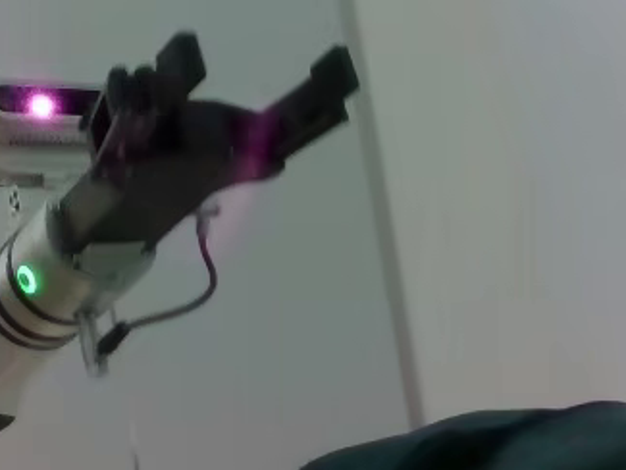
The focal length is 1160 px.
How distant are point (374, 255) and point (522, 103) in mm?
527

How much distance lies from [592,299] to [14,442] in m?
0.833

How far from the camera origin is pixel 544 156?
3.425 feet

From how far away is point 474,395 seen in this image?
131.1 cm

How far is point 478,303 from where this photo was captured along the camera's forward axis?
4.135 ft

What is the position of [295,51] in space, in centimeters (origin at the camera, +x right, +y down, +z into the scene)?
(-2.2, -24.5, 154.3)

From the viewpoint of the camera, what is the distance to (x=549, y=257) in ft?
3.529

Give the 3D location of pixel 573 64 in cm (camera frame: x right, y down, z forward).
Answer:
(21.1, -13.9, 96.2)

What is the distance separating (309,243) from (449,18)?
45.1cm

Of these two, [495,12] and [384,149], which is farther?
[384,149]

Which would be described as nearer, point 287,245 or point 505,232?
point 505,232

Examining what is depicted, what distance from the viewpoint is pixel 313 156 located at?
1.550m

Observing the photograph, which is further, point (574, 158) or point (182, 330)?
point (182, 330)

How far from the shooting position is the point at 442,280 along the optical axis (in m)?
1.347

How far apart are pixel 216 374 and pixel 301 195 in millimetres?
261

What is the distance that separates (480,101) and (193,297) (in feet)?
1.777

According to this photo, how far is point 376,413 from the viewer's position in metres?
1.564

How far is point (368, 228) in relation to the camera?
61.35 inches

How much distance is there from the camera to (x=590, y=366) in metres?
1.036

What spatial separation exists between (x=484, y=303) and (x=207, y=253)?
411 millimetres

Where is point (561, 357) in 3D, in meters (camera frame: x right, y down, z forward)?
(0.223, 0.109, 1.088)
